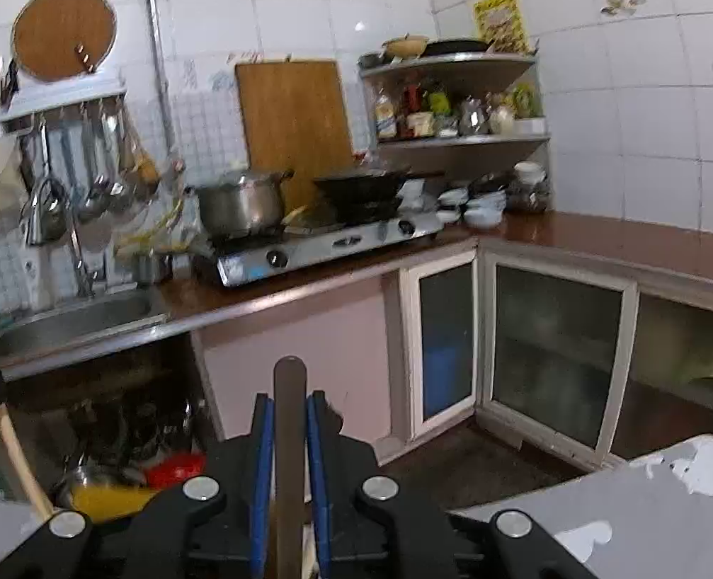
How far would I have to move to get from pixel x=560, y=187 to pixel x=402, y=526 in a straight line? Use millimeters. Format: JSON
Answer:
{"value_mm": 1821}
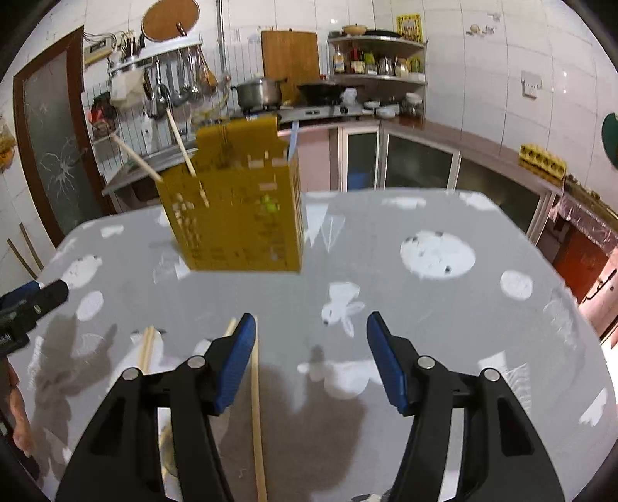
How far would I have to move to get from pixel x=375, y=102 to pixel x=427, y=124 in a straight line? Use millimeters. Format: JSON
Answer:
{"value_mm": 534}
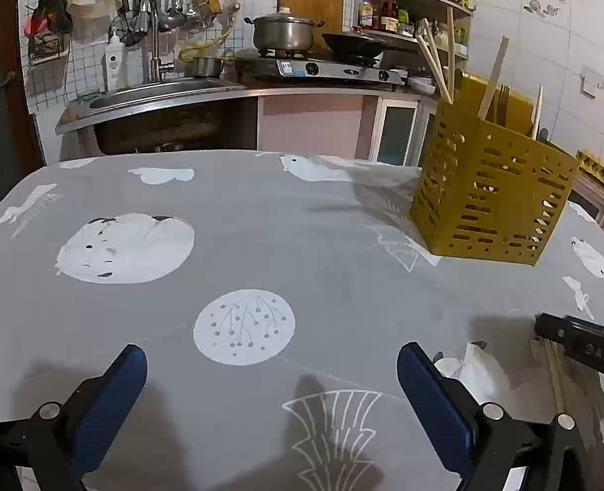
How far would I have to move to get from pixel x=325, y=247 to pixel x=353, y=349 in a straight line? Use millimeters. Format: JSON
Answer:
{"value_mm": 94}
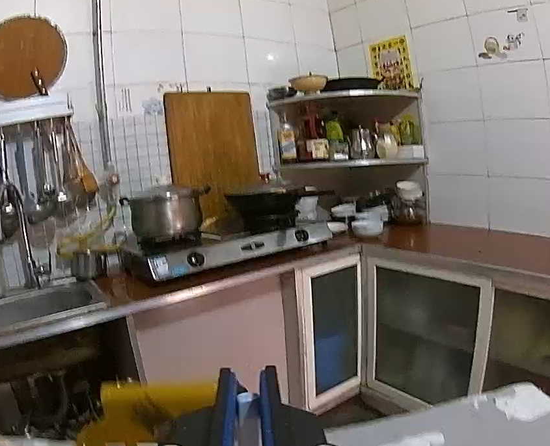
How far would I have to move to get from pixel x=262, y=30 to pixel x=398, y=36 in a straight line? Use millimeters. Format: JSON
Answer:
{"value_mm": 692}
